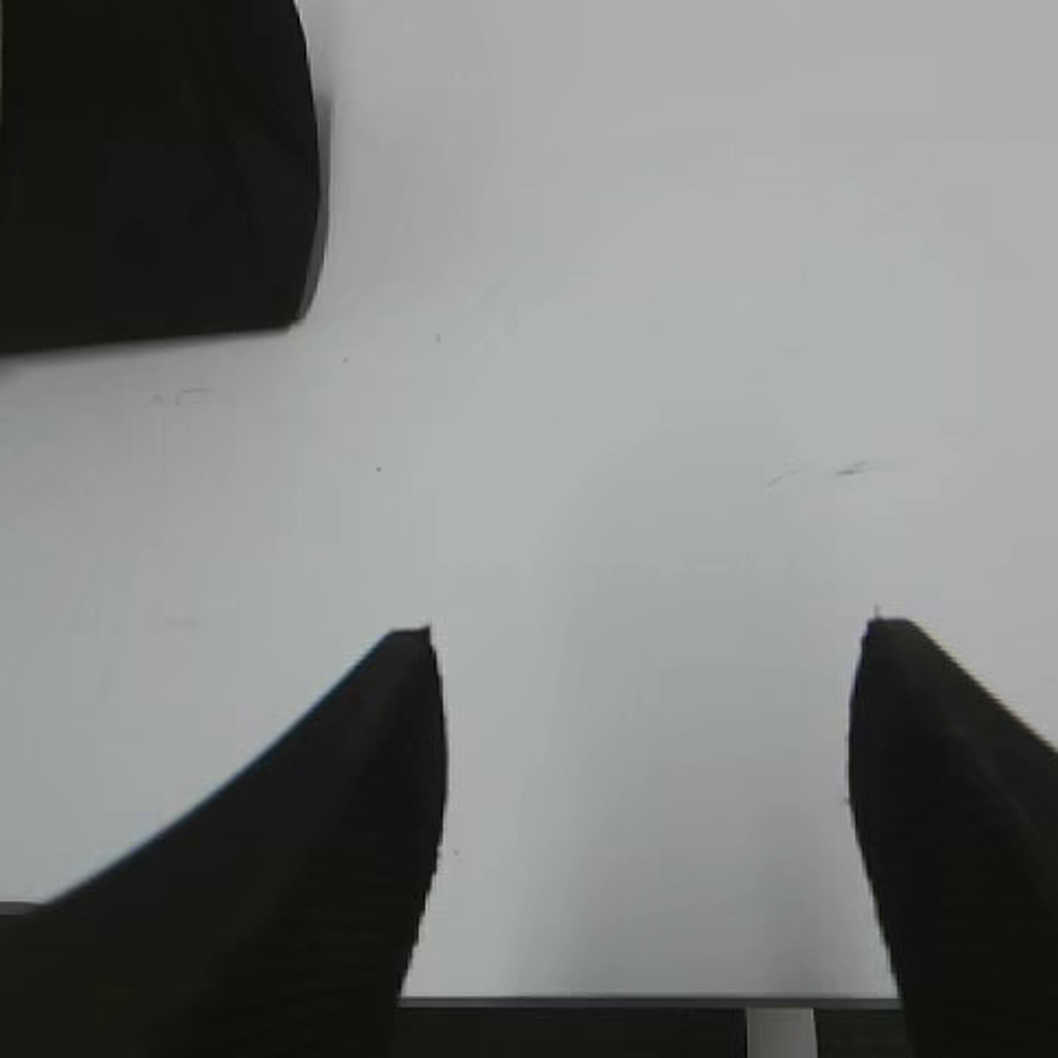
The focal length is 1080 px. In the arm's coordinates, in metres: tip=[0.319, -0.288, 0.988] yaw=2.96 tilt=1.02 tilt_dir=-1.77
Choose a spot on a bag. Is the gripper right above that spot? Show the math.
Bag: at (131, 177)
Going straight down, the gripper lands at: (616, 1026)
Gap right in the image ~ -0.169 m
Gap up in the image ~ 0.254 m
Image right, in the arm's axes = (cos(yaw), sin(yaw)) = (cos(2.96), sin(2.96)) = (-0.984, 0.181)
Image up, in the arm's axes = (-sin(yaw), cos(yaw)) = (-0.181, -0.984)
Move = gap right * image right + gap up * image up = -0.169 * (-0.984, 0.181) + 0.254 * (-0.181, -0.984) = (0.120, -0.281) m
Goal = tip + move = (0.319, -0.288) + (0.120, -0.281) = (0.439, -0.569) m
Length of the move = sqrt(0.120**2 + (-0.281)**2) = 0.306 m
Lined up (within 0.02 m)? 0.306 >= 0.02, so no
